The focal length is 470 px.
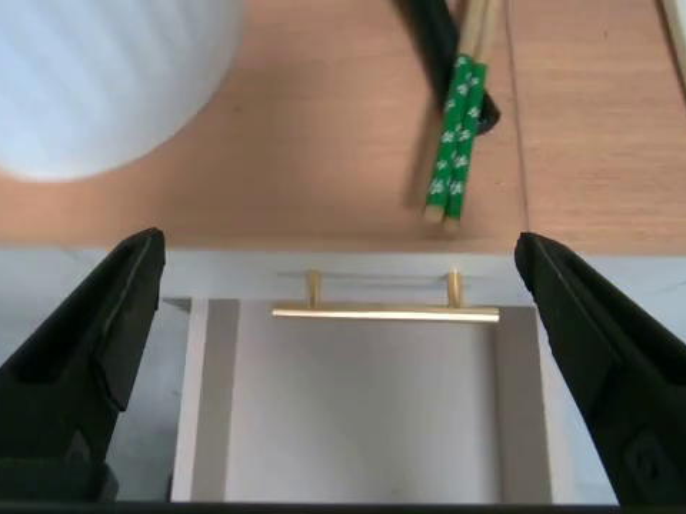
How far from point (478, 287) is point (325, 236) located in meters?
0.156

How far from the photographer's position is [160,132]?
0.188 m

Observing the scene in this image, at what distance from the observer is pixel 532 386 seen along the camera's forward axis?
0.455 metres

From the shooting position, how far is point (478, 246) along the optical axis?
0.595ft

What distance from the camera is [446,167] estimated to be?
172 mm

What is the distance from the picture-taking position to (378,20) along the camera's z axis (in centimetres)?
20.6

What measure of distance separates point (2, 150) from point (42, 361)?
0.129 m

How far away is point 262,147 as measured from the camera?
0.189 metres

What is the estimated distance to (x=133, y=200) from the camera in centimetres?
18.4

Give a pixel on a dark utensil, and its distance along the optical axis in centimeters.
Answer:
[439, 42], 19.2 centimeters

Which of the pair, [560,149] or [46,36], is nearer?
[46,36]

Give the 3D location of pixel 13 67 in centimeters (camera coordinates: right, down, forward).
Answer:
(-10.1, -5.8, 13.5)

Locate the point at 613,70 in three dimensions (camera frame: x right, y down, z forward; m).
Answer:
(0.110, -0.076, 0.197)

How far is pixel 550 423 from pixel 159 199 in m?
0.389

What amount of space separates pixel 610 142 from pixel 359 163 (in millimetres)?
98

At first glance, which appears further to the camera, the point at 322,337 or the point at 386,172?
the point at 322,337

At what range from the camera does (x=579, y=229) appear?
0.591 ft

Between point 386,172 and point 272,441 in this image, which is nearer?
point 386,172
